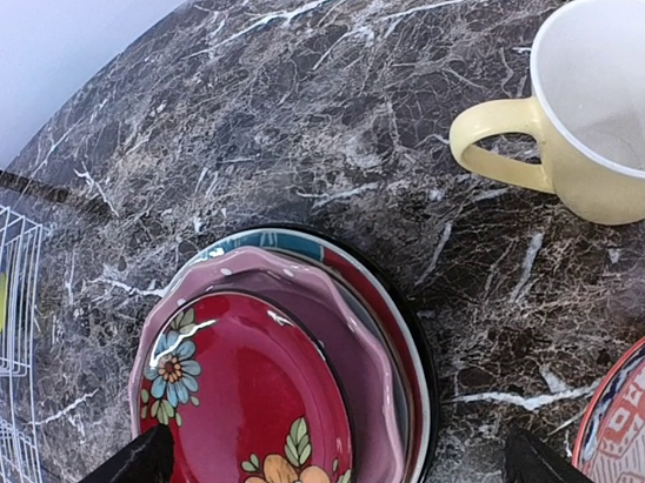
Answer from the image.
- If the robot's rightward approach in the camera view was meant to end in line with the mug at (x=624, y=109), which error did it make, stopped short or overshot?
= stopped short
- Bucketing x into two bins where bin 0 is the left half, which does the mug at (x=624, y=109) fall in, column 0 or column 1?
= column 1
